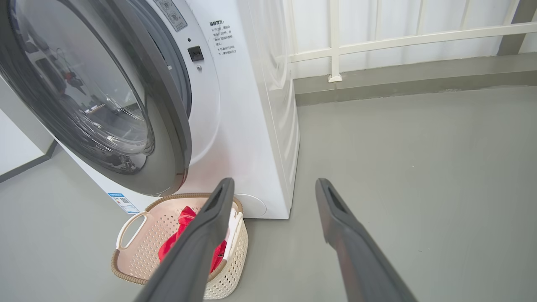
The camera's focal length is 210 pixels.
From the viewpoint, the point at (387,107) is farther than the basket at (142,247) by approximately 45 centimetres.
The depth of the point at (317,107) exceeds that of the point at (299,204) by 49 centimetres.
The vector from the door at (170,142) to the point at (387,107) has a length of 101 centimetres.
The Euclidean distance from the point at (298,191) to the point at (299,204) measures 6 centimetres.
